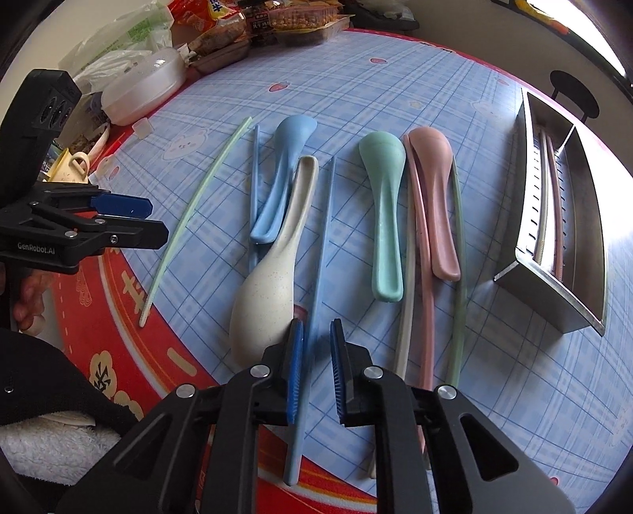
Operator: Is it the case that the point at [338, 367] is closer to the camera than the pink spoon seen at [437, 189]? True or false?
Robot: True
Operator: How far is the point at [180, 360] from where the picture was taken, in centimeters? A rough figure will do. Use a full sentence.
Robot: The z-distance from the camera to the point at [180, 360] is 14 centimeters.
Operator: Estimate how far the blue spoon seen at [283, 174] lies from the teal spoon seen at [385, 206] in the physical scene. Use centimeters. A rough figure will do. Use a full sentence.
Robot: A string stretched from the teal spoon seen at [385, 206] to the blue spoon seen at [283, 174] would measure 8 centimeters.
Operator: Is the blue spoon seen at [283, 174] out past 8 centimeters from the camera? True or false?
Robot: True
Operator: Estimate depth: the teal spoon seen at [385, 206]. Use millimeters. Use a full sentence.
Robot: The camera is separated from the teal spoon seen at [385, 206] by 149 millimeters.
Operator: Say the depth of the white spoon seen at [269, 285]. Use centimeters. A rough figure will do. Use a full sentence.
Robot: The distance from the camera to the white spoon seen at [269, 285] is 13 centimeters.
